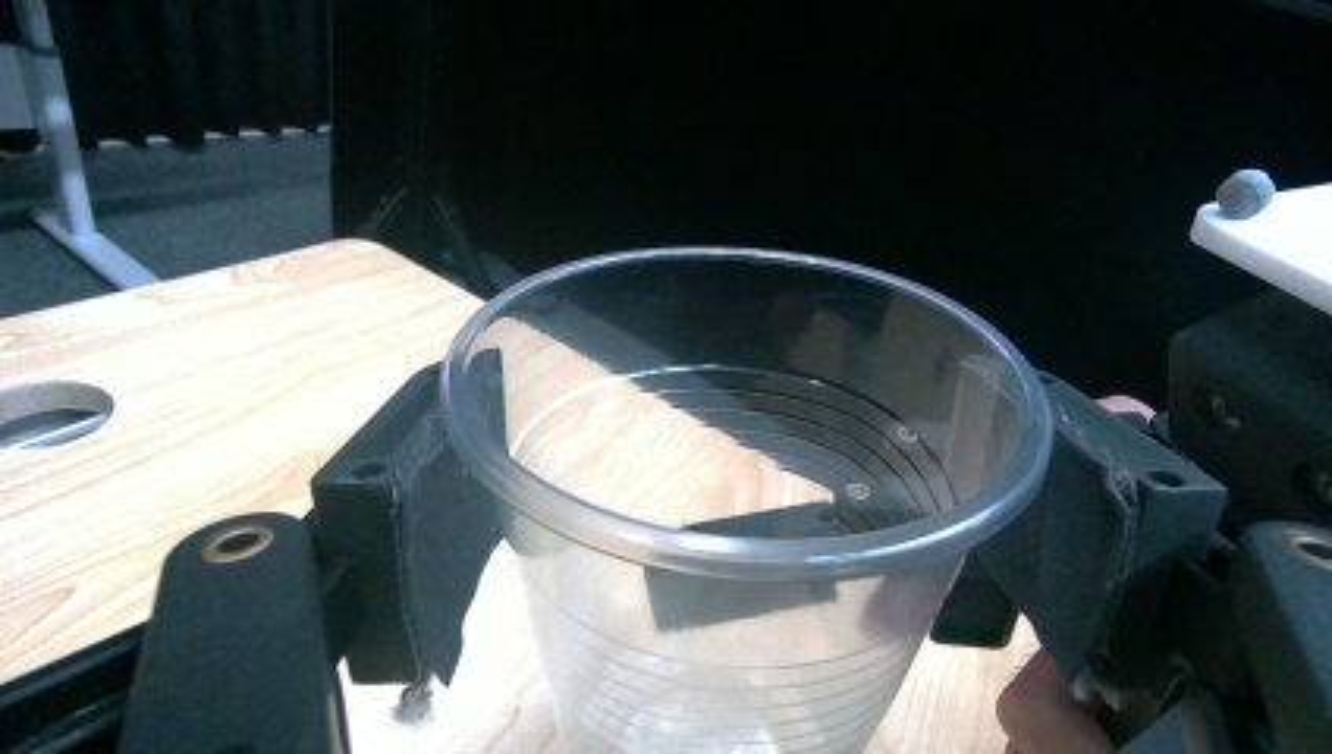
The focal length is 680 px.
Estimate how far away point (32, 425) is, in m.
0.32
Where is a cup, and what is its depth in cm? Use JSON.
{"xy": [752, 431], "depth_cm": 14.4}
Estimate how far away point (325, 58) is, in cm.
221.4
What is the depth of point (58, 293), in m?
1.29
